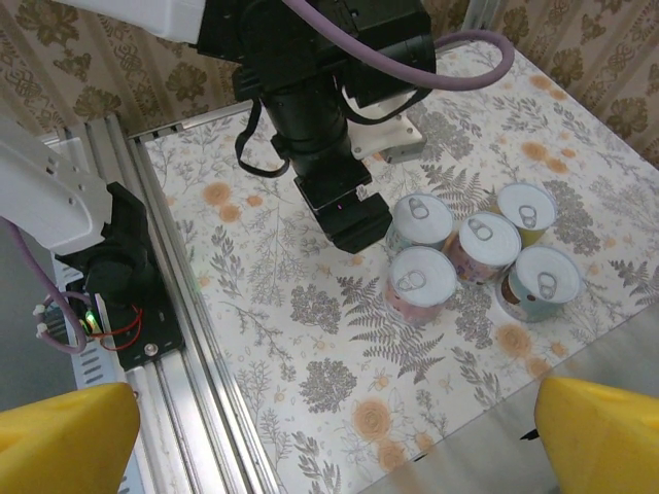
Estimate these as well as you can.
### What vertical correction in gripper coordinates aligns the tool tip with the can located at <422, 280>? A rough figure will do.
15 cm down

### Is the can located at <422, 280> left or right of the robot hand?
Right

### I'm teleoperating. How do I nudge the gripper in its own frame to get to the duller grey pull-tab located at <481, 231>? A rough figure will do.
18 cm to the right, then 12 cm down, then 37 cm forward

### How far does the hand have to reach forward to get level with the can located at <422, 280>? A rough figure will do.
Roughly 32 cm

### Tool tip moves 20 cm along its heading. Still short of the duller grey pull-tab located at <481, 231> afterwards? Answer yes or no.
Yes

